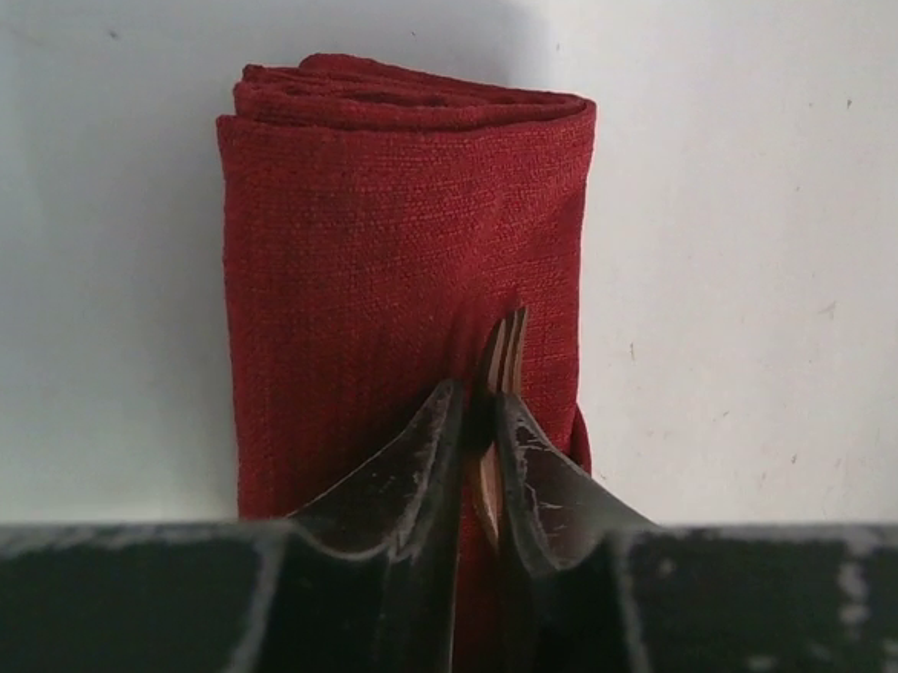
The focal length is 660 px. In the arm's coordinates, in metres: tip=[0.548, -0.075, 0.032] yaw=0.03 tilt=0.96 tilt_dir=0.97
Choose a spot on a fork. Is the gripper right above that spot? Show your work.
Fork: pixel (504, 342)
Where the gripper would land: (429, 389)
Gap right in the picture ≈ 0.004 m
Gap up in the picture ≈ 0.015 m
Picture right, in the arm's axes = (cos(yaw), sin(yaw)) = (cos(0.03), sin(0.03)) = (1.000, 0.030)
Picture up, in the arm's axes = (-sin(yaw), cos(yaw)) = (-0.030, 1.000)
Move = gap right × picture right + gap up × picture up = 0.004 × (1.000, 0.030) + 0.015 × (-0.030, 1.000) = (0.004, 0.015) m
New position = tip + move = (0.548, -0.075) + (0.004, 0.015) = (0.552, -0.060) m
Length of the move = √(0.004² + 0.015²) = 0.016 m
Lined up (within 0.02 m)? 0.016 < 0.02, so yes
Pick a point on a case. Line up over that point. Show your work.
Case: pixel (396, 247)
Where the gripper would land: (429, 389)
Gap right in the picture ≈ -0.026 m
Gap up in the picture ≈ 0.037 m
Picture right, in the arm's axes = (cos(yaw), sin(yaw)) = (cos(0.03), sin(0.03)) = (1.000, 0.030)
Picture up, in the arm's axes = (-sin(yaw), cos(yaw)) = (-0.030, 1.000)
Move = gap right × picture right + gap up × picture up = -0.026 × (1.000, 0.030) + 0.037 × (-0.030, 1.000) = (-0.027, 0.036) m
New position = tip + move = (0.548, -0.075) + (-0.027, 0.036) = (0.521, -0.039) m
Length of the move = √((-0.027)² + 0.036²) = 0.045 m
Lined up before moving (within 0.02 m)? 0.045 ≥ 0.02, so no
